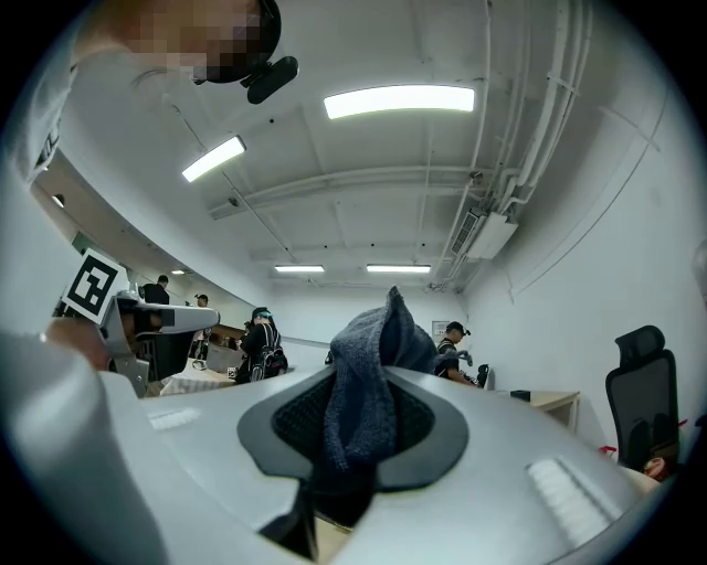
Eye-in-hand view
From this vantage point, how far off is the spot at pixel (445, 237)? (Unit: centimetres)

The depth is 307.1 cm.

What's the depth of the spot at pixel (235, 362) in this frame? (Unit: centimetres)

Looks like 149.4 cm.

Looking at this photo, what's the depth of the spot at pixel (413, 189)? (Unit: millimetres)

2149 mm from the camera.

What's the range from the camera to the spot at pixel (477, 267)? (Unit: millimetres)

Somewhere near 3241 mm.

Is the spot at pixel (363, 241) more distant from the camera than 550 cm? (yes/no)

no

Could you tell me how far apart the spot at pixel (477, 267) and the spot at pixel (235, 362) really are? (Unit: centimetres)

approx 460.8 cm

